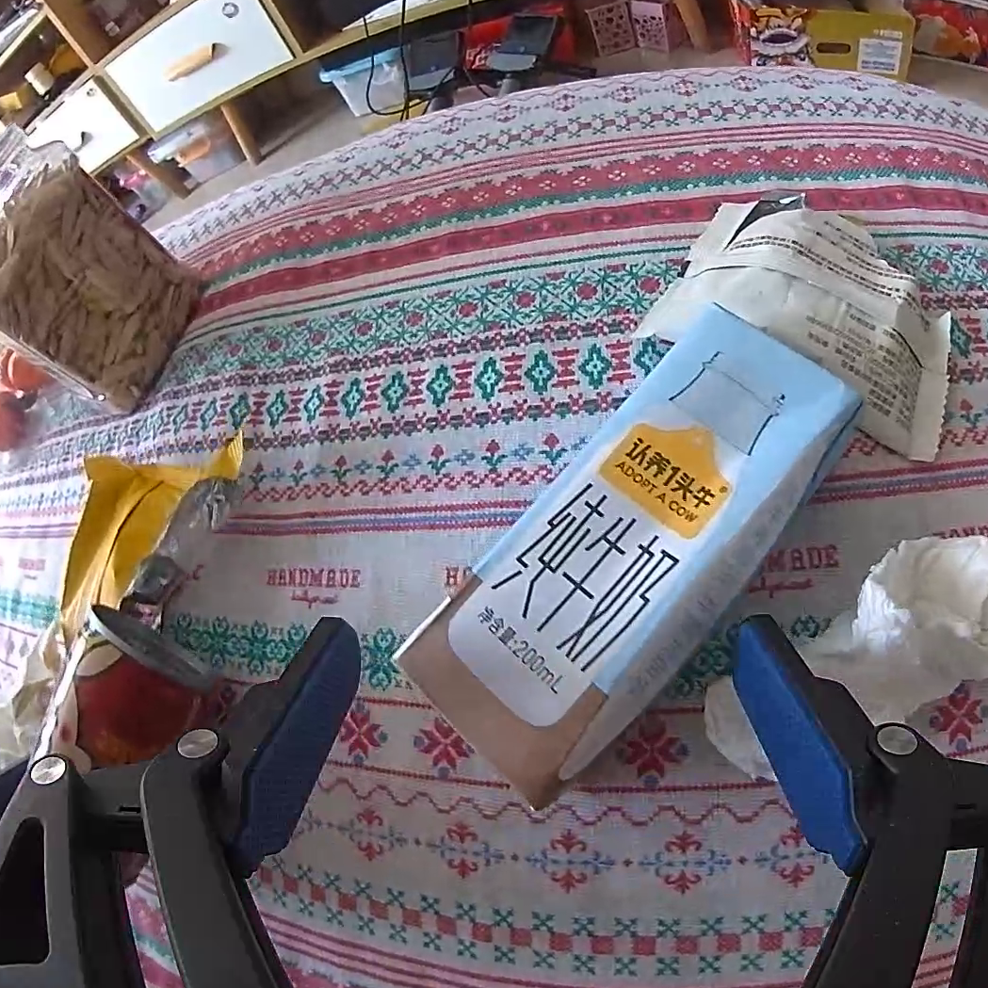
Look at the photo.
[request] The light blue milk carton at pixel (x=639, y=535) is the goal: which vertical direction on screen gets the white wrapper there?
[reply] down
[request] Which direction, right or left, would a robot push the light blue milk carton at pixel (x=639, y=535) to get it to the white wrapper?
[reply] right
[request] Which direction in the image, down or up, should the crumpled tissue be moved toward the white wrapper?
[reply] up
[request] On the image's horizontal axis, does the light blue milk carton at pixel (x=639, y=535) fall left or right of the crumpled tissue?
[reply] left
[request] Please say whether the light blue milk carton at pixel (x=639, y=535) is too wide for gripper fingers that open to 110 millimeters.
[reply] nope
